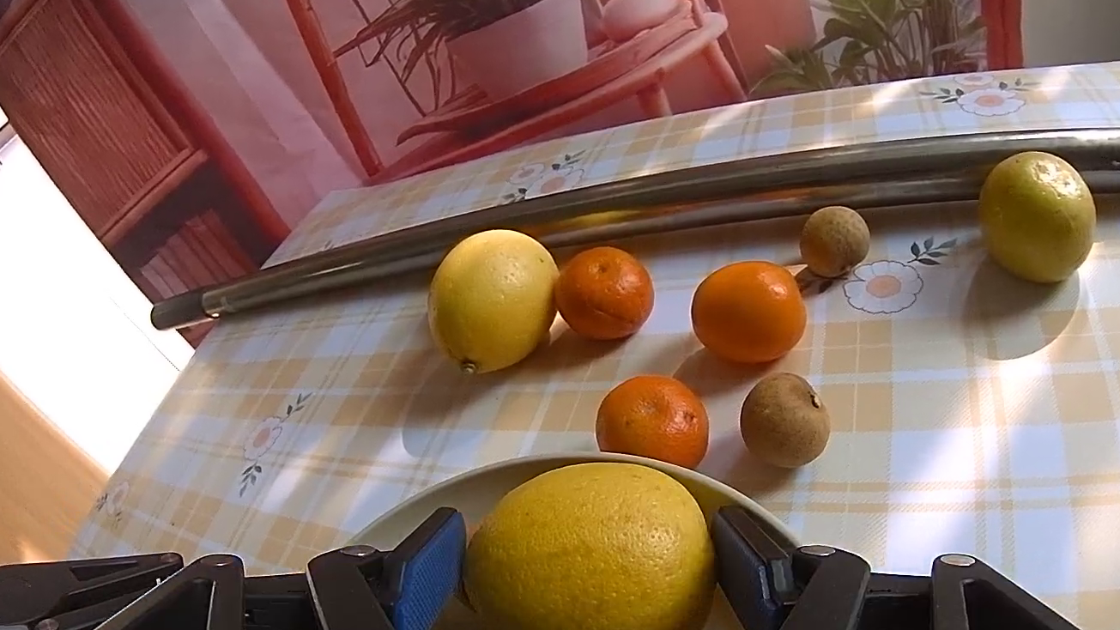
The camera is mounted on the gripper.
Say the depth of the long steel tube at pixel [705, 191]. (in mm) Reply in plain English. The camera sees the long steel tube at pixel [705, 191] at a depth of 272 millimetres.
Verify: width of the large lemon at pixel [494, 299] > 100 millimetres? No.
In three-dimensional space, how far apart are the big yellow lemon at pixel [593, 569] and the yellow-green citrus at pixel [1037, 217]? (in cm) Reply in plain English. distance from the big yellow lemon at pixel [593, 569] to the yellow-green citrus at pixel [1037, 217] is roughly 18.3 centimetres
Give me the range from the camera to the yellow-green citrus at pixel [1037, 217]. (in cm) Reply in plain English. Seen from the camera, the yellow-green citrus at pixel [1037, 217] lies at a depth of 17.2 centimetres.
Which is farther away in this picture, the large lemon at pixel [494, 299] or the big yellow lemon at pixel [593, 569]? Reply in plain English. Of the large lemon at pixel [494, 299] and the big yellow lemon at pixel [593, 569], the one with the larger depth is the large lemon.
